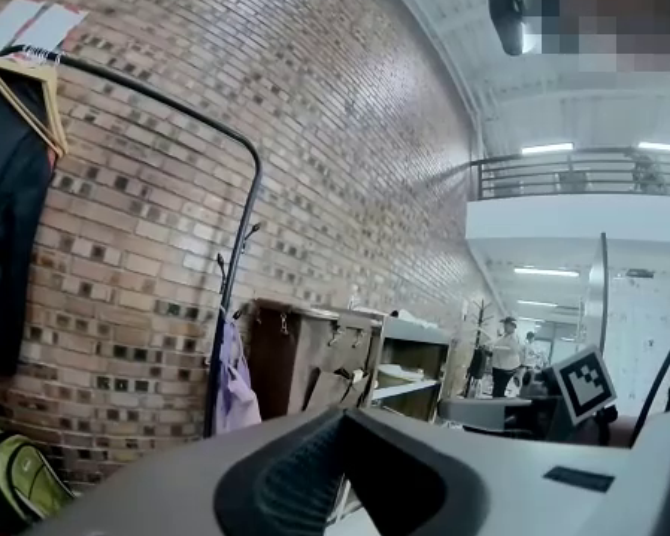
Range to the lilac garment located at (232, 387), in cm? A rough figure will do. 48
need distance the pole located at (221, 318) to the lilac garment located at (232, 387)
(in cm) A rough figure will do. 22
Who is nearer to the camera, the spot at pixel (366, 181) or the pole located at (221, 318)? pole located at (221, 318)
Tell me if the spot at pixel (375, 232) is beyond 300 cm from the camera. nope
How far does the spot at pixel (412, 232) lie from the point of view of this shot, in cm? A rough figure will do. 192
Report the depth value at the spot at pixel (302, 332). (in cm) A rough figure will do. 66
